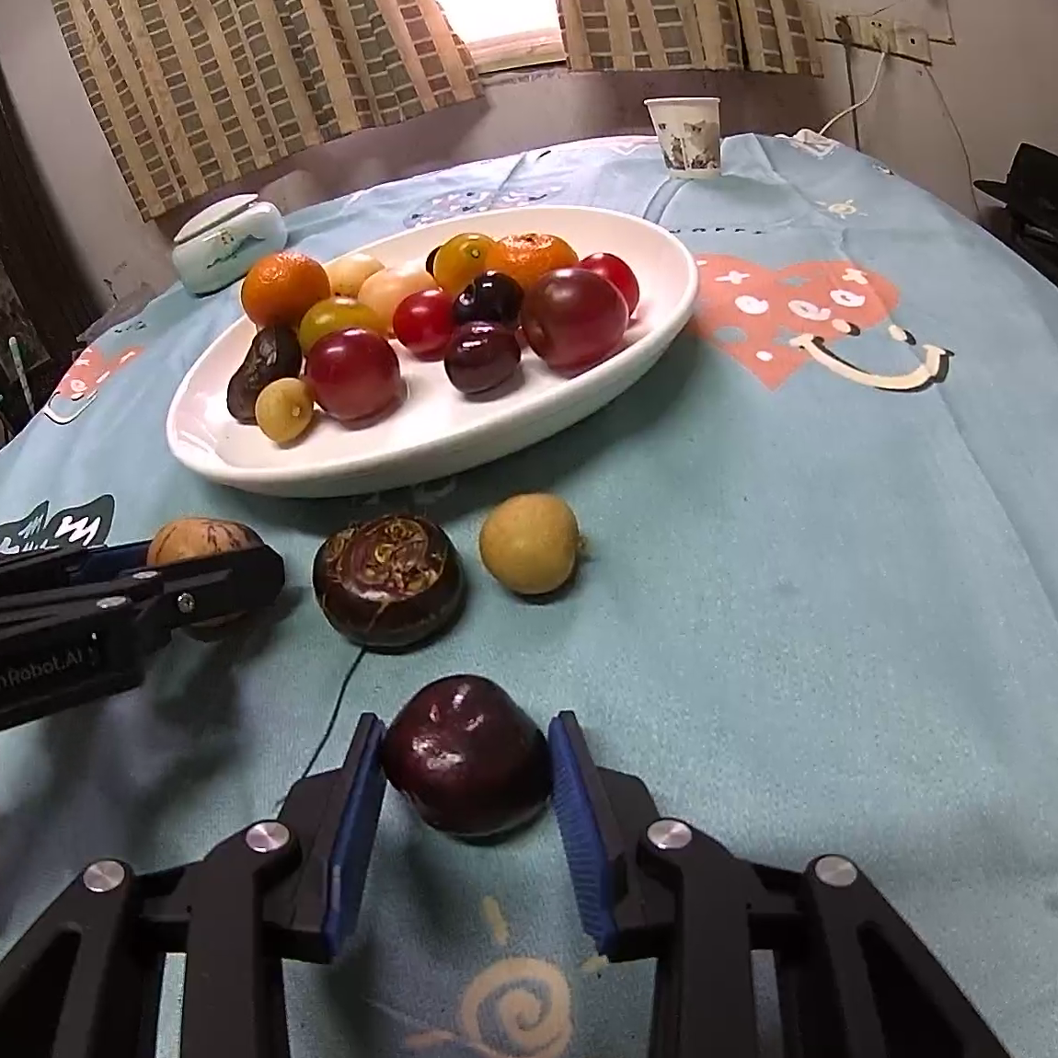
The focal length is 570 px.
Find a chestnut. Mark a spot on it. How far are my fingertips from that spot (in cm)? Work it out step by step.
Where the fingertips would meet: at (474, 743), depth ≈ 12.9 cm
Chestnut: at (386, 575), depth ≈ 14.8 cm
Ahead = object depth − fingertip depth = 14.8 − 12.9 = 1.9 cm
Right of the fingertips ≈ -2.3 cm
Down from the fingertips ≈ -4.0 cm
Distance = √(ahead² + right² + down²) = √(1.9² + (-2.3)² + (-4.0)²) = 5.0 cm
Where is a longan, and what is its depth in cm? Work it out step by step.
Location: (527, 542)
Edge pixels: (516, 496), (545, 595)
Size in pixels = √((545 − 516)² + (595 − 496)²) = 103 px
Real size ≈ 2.7 cm
Distance = focal length × real size / size in pixels = 570 × 2.7 / 103 = 14.9 cm
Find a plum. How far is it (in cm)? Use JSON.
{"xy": [464, 766], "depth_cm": 10.7}
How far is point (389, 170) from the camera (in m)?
0.99
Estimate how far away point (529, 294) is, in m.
0.20
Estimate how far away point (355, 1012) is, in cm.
9.5
